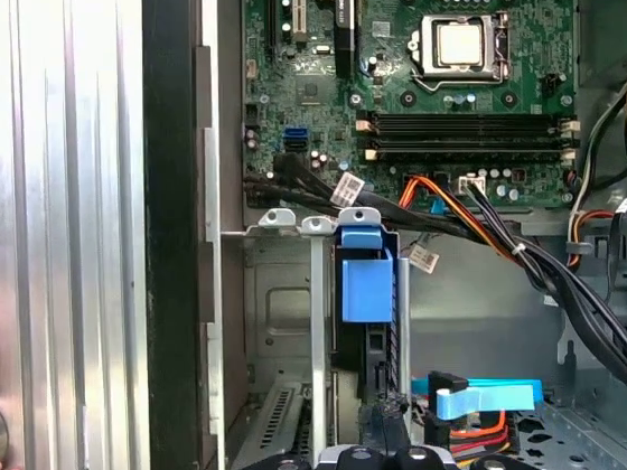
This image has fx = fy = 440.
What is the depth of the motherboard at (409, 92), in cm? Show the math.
True size ≈ 24.5 cm
Endpoints: (245, 92), (574, 92)
Size in pixels = 574 − 245 = 329 px
Depth = focal length × true size ÷ size in pixels = 440 × 24.5 ÷ 329 = 32.8 cm
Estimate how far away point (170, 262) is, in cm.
16.6
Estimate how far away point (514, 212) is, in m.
0.34
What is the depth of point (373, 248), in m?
0.19
